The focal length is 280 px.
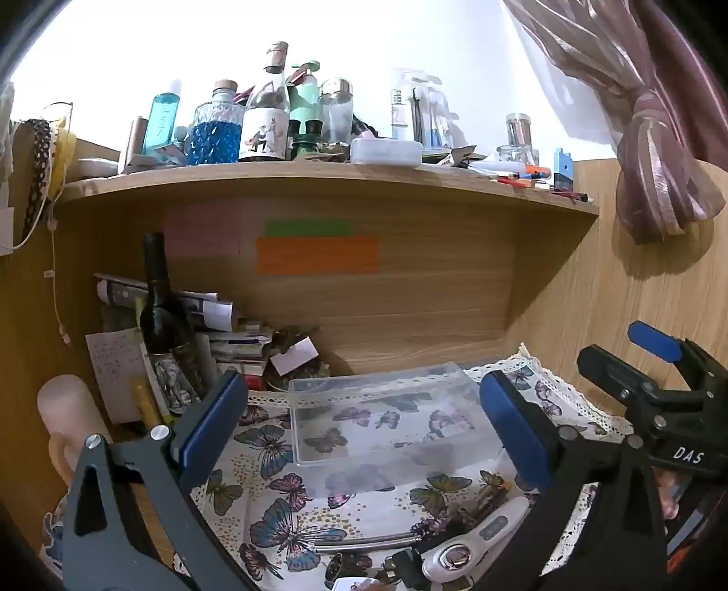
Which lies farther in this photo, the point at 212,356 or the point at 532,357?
the point at 532,357

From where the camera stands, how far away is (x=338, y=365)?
20.70 inches

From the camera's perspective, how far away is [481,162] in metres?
0.335

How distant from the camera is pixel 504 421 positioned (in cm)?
8.5

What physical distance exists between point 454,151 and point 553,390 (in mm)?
468

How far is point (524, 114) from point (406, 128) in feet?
0.869

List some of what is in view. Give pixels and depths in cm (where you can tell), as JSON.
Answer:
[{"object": "metal rod", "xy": [369, 546]}, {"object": "curtain", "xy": [660, 137]}, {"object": "button panel", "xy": [495, 527]}, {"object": "dark wine bottle", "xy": [162, 318], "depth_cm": 25.8}, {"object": "clear empty plastic box", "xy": [387, 418]}, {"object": "butterfly-print cloth", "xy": [273, 491], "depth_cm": 25.0}]

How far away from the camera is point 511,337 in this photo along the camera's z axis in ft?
1.882

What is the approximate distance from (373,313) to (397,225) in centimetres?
16.6

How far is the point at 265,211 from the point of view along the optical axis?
425mm

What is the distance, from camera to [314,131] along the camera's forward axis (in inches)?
11.96

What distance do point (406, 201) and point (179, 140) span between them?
15.65 inches

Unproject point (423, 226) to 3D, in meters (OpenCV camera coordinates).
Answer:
(0.108, -0.123, 0.493)

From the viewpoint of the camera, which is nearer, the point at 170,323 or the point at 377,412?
the point at 170,323

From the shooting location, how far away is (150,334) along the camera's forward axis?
25.0 cm

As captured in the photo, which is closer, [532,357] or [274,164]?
[274,164]

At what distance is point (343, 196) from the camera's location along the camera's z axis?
17.62 inches

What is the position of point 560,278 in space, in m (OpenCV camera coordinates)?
(0.367, -0.029, 0.429)
